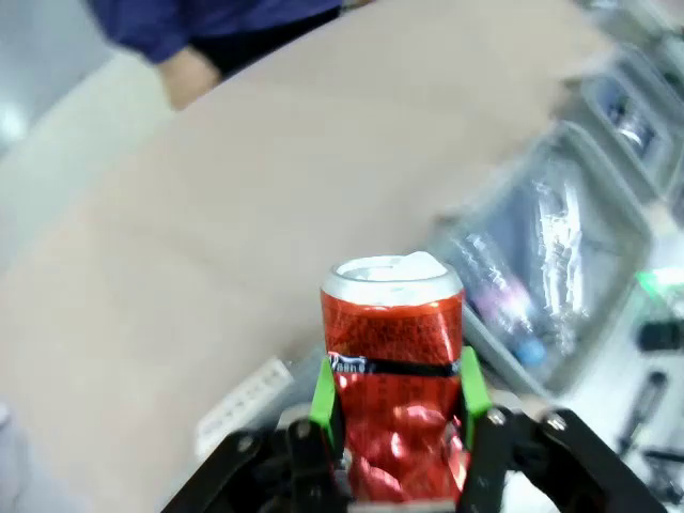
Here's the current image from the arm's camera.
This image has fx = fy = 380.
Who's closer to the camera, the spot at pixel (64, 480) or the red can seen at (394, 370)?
red can seen at (394, 370)
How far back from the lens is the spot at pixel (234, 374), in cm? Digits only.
37.3
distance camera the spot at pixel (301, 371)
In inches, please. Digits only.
12.0
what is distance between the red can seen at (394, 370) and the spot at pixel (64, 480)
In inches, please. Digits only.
17.3
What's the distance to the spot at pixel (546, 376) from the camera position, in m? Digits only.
0.384
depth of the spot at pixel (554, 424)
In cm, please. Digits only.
9.5
